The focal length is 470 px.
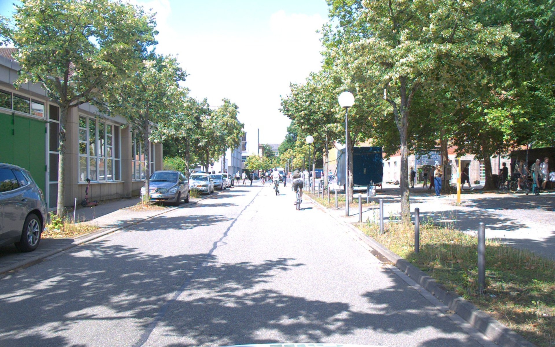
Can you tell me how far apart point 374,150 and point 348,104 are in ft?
54.8

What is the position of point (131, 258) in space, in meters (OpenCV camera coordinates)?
(-2.80, 1.55, 8.68)

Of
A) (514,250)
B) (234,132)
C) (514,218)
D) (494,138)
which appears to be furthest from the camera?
(234,132)

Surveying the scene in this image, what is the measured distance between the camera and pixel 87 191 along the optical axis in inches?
813

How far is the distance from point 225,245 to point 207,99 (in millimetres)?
21335

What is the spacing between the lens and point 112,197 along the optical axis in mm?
24982

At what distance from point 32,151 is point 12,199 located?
9.80m

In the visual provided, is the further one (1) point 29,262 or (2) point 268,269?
(1) point 29,262

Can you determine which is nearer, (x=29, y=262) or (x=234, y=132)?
(x=29, y=262)

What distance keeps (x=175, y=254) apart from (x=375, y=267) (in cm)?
375

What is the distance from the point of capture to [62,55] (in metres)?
11.1

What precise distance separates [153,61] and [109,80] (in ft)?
21.5

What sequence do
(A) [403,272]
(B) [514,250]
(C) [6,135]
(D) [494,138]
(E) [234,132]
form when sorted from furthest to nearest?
(E) [234,132] → (D) [494,138] → (C) [6,135] → (B) [514,250] → (A) [403,272]

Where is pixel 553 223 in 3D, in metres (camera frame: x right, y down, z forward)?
(6.83, 1.26, 11.76)

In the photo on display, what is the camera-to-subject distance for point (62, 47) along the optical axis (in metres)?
10.7

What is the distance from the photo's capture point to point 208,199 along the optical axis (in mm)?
28893

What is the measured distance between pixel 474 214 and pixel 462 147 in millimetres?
27810

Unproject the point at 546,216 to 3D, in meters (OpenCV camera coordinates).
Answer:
(7.62, 1.25, 13.44)

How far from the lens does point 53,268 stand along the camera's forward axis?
25.6 ft

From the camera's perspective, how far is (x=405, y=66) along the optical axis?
9562 mm

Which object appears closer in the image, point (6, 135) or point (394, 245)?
point (394, 245)

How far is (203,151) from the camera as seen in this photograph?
130 feet

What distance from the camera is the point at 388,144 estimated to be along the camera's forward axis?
107 ft
